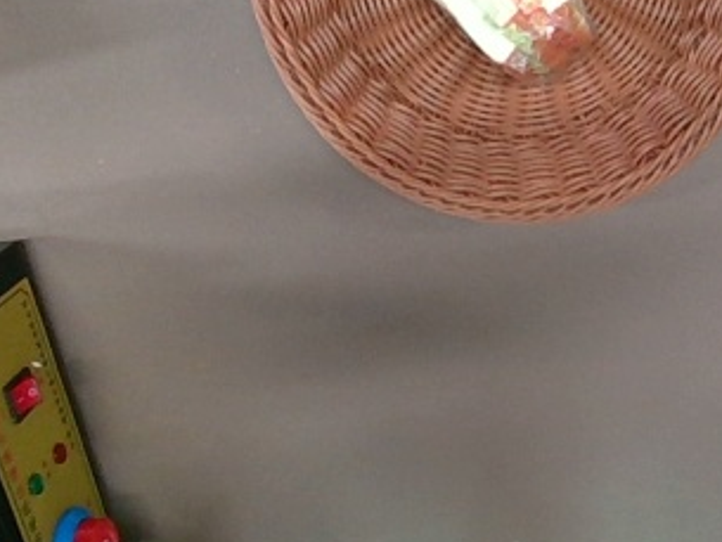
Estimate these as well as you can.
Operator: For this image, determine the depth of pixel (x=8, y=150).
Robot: Pixel (x=8, y=150) sits about 0.625 meters away.
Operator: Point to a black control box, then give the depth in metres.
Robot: (x=29, y=460), 0.617 meters
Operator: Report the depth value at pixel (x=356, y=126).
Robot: I'd estimate 0.539 meters.
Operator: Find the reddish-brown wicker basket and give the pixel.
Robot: (x=680, y=60)
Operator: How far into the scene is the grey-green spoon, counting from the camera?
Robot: The camera can't see the grey-green spoon from here.
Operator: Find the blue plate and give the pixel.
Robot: I can't answer that: there isn't a blue plate in the photo.
